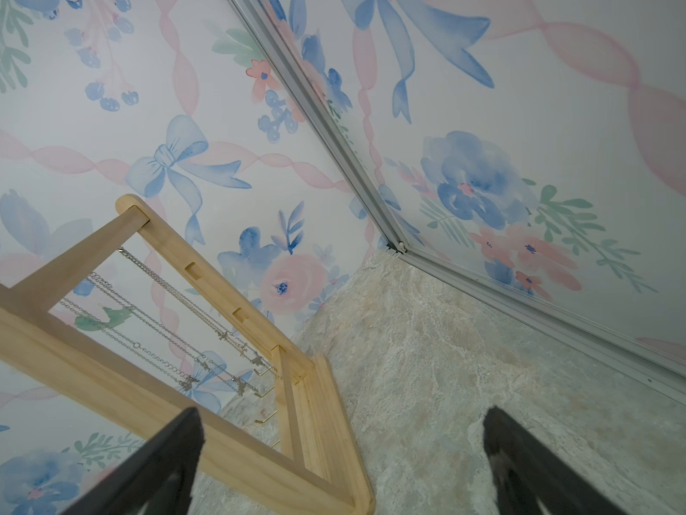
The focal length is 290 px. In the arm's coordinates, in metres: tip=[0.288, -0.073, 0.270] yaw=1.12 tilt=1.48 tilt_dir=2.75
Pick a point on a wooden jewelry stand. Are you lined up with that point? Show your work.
Wooden jewelry stand: pixel (87, 370)
Spot straight below the gripper: below the image
Error right in the image: about -0.154 m
Error up in the image: about 0.054 m
Image right, in the arm's axes = (cos(yaw), sin(yaw)) = (cos(1.12), sin(1.12)) = (0.436, 0.900)
Image up, in the arm's axes = (-sin(yaw), cos(yaw)) = (-0.900, 0.436)
Move = error right * image right + error up * image up = -0.154 * (0.436, 0.900) + 0.054 * (-0.900, 0.436) = (-0.116, -0.115) m
Goal = tip + move = (0.288, -0.073) + (-0.116, -0.115) = (0.172, -0.188) m
Distance to move = sqrt((-0.116)^2 + (-0.115)^2) = 0.163 m
Lined up (within 0.02 m)? 0.163 >= 0.02, so no
